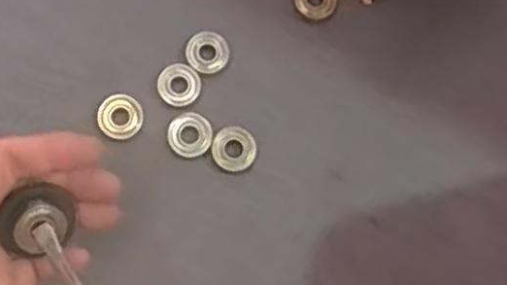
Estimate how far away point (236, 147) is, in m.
0.349
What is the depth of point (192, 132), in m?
0.351
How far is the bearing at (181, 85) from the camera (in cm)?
35.9
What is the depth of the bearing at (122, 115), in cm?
35.3
